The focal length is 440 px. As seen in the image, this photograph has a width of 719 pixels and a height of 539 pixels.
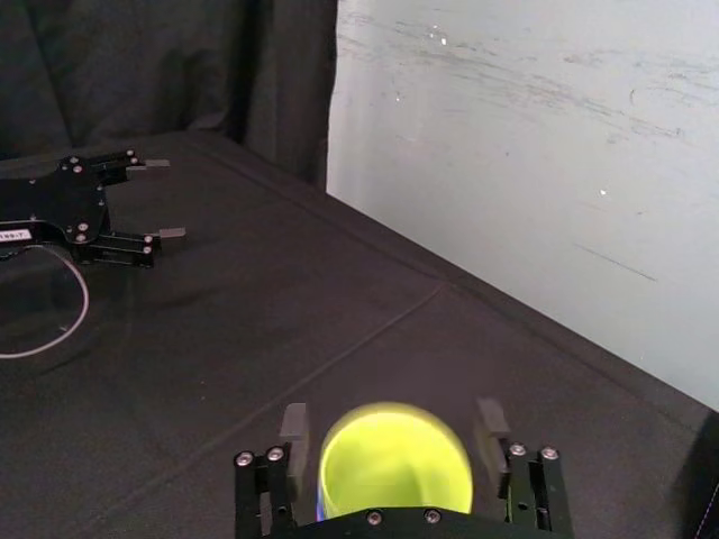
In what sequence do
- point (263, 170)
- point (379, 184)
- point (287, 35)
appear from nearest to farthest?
point (263, 170) < point (287, 35) < point (379, 184)

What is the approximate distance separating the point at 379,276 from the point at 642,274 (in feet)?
1.276

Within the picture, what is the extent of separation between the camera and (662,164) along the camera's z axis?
21.47 inches

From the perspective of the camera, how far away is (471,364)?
0.385 metres

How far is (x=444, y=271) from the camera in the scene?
49.6 centimetres

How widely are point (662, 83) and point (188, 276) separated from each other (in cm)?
58.3

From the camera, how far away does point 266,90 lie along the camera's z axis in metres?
0.795

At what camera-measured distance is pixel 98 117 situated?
70.9 centimetres

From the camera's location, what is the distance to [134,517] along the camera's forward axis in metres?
0.264

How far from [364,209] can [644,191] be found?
0.558 metres

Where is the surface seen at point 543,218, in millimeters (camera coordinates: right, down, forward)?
(278, -91, 686)

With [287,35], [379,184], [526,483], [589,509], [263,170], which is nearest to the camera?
[526,483]

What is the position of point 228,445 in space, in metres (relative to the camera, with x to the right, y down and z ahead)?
(-0.094, 0.118, 0.307)

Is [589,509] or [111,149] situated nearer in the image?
[589,509]

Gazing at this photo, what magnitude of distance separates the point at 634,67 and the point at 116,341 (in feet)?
2.104

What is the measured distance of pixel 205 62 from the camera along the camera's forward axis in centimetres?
73.0

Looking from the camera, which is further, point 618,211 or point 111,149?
point 111,149

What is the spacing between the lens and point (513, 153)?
0.685 metres

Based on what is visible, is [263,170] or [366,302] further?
[263,170]

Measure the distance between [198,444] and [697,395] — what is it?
0.655 metres

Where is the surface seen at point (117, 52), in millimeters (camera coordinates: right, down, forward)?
(-375, -342, 666)

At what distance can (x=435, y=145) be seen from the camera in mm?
790

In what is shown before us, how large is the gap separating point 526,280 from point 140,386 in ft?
1.998
